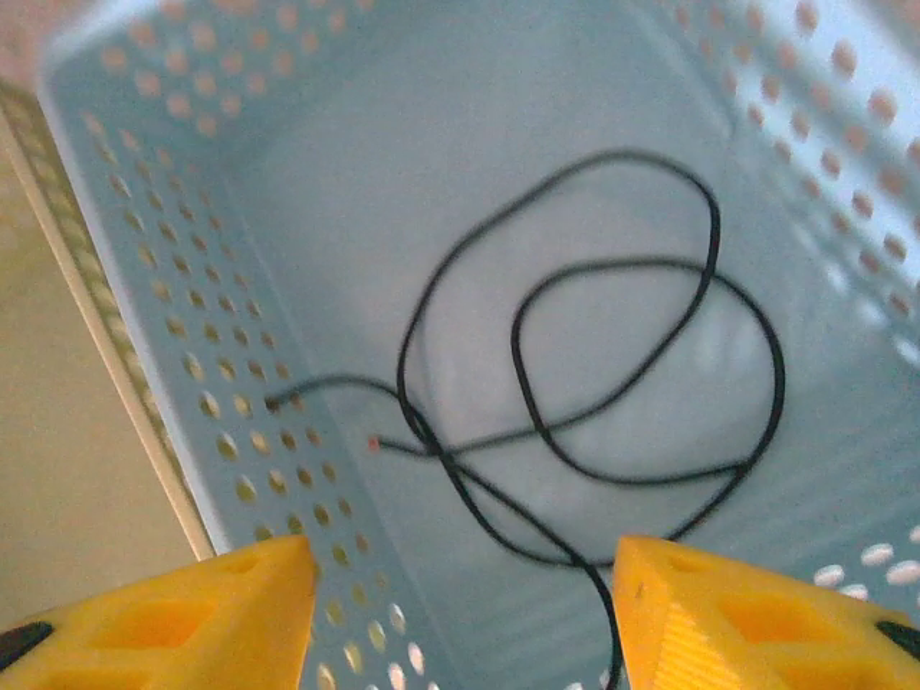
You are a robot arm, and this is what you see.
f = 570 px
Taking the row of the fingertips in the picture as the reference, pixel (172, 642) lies below it.
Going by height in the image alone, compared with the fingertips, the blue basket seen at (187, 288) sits higher.
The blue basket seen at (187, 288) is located 15.5 centimeters from the end effector's fingertips.
